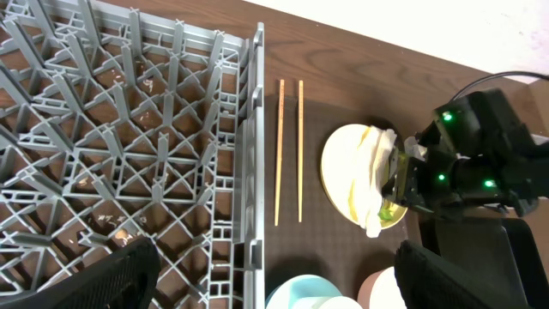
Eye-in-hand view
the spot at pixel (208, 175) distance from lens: 38.2 cm
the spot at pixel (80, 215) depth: 30.6 cm
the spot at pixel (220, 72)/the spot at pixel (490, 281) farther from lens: the spot at pixel (490, 281)
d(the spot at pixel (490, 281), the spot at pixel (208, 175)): 56.1 cm
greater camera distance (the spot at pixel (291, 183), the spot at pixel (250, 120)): the spot at pixel (291, 183)
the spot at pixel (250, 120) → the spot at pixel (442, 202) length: 26.4 cm
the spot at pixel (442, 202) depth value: 35.0 cm
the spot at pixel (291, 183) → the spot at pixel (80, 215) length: 27.4 cm
